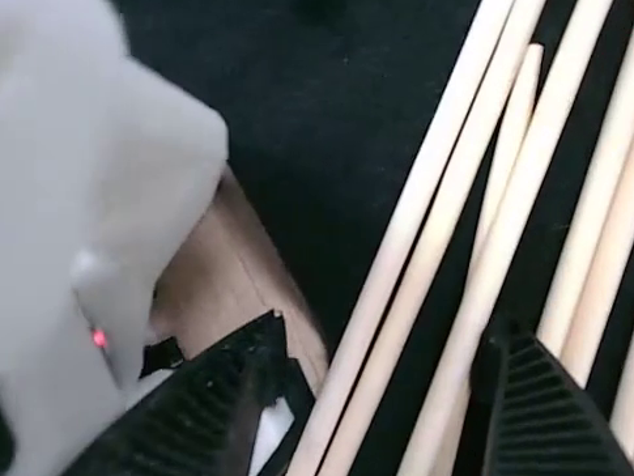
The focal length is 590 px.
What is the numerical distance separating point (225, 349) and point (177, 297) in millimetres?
26

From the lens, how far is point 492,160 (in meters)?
0.124

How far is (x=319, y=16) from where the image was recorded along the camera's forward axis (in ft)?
0.432

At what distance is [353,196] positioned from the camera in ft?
0.429

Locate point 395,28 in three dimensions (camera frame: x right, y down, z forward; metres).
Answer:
(0.017, -0.045, 0.129)

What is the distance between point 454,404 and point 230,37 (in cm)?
9.4

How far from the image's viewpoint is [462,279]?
12.5cm

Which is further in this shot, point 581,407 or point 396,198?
point 396,198

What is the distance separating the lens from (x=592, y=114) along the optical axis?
12.1cm

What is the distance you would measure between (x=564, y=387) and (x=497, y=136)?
0.052 metres

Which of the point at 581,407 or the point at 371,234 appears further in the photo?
the point at 371,234

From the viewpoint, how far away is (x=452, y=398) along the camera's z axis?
122 millimetres

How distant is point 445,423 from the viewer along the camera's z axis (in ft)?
0.402

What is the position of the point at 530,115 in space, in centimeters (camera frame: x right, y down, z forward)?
(4.4, -2.5, 12.2)

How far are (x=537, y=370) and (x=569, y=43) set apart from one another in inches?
2.51

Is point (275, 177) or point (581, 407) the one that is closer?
point (581, 407)

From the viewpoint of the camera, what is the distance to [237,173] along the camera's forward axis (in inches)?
5.33

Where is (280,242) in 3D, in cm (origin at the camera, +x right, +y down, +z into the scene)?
(-0.8, 0.1, 13.4)

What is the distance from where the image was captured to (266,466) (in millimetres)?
134

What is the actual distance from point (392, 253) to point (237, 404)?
4.4cm
